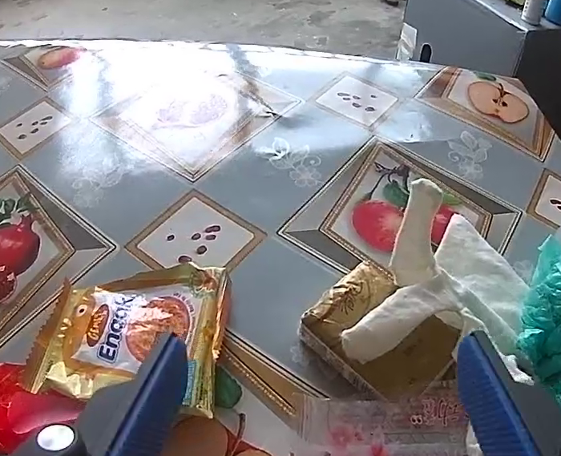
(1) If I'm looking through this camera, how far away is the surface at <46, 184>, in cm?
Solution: about 34.4 cm
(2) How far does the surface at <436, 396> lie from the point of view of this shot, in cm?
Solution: about 22.3 cm
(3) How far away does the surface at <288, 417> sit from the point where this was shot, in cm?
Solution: about 23.8 cm
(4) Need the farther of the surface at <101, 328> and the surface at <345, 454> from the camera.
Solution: the surface at <101, 328>
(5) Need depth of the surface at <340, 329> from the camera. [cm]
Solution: about 24.3 cm
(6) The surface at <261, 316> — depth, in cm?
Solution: about 27.8 cm
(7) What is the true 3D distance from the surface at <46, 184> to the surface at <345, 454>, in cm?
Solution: about 28.5 cm
